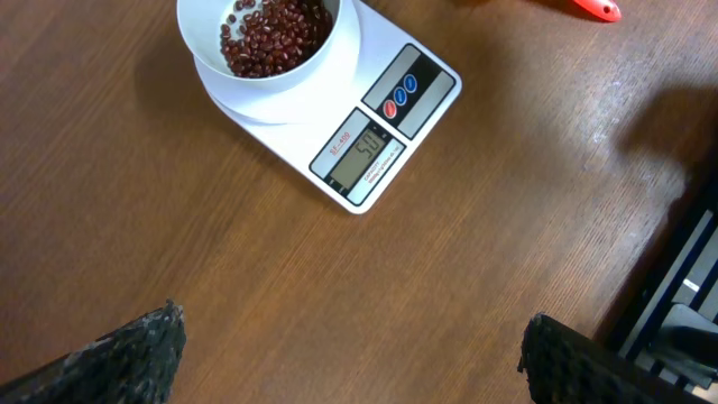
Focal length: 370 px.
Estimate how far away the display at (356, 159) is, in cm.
31.5
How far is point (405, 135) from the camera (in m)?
0.32
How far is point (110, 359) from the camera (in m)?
0.07
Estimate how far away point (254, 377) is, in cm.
31.4
